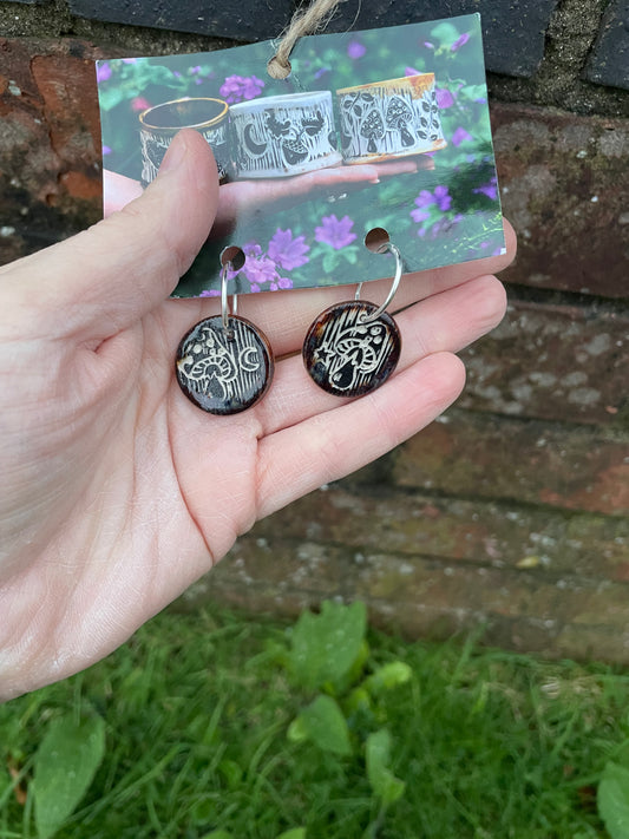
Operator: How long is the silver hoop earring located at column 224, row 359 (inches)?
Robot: ~1.4 inches
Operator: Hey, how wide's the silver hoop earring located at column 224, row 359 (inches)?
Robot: ~0.8 inches
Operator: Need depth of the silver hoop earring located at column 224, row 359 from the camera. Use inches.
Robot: ~8.2 inches
